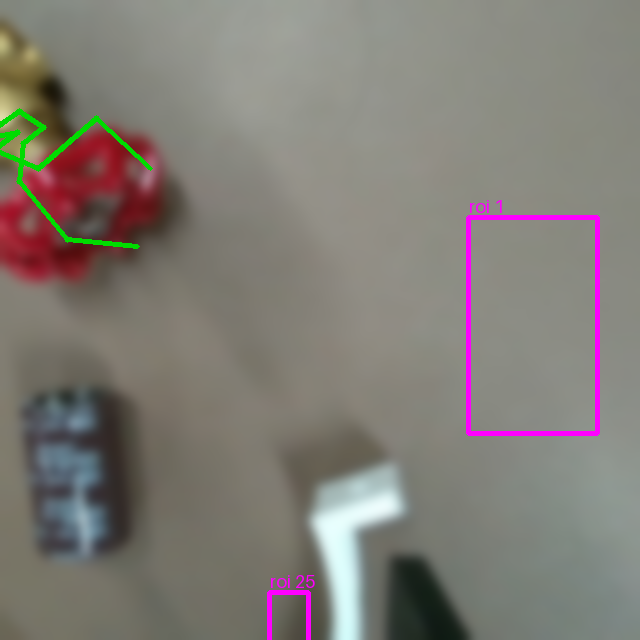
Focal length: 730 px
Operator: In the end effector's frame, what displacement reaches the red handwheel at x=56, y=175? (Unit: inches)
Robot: The red handwheel at x=56, y=175 is 1.2 in left, 3.8 in up and 0.9 in forward.
